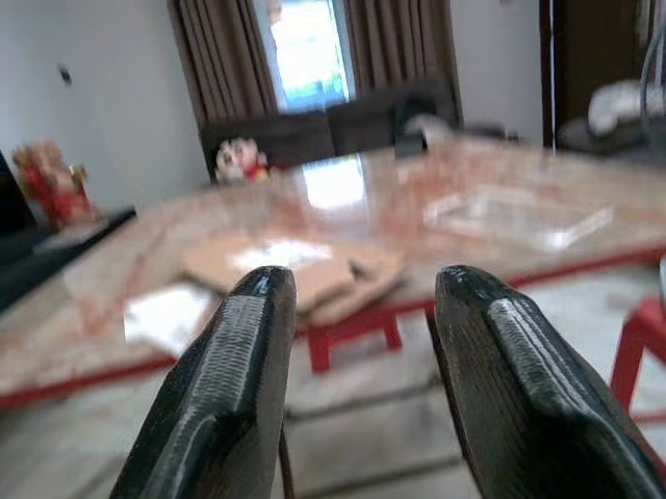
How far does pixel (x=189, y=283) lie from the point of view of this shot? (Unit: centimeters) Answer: Approx. 48 centimeters.
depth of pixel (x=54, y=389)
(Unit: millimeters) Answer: Approx. 355 millimeters.
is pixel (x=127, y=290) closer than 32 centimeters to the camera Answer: No.
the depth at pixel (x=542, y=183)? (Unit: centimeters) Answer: Approx. 58 centimeters.
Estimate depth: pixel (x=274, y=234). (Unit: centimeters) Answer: Approx. 61 centimeters.
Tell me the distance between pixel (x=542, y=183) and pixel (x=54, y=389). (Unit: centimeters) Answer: Approx. 60 centimeters.
